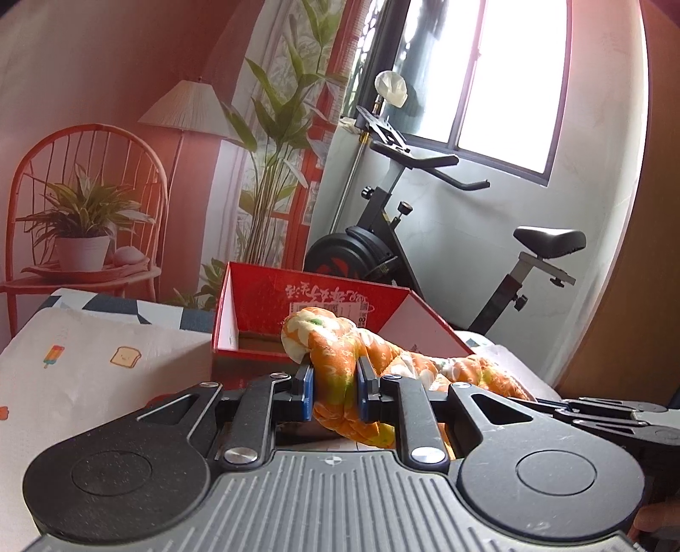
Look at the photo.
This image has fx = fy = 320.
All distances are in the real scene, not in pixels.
the point at <394, 27>–the point at <512, 250> distance - 1460 millimetres
depth reading for the point at <553, 398> - 520 millimetres
depth of the point at <512, 250> - 1097 millimetres
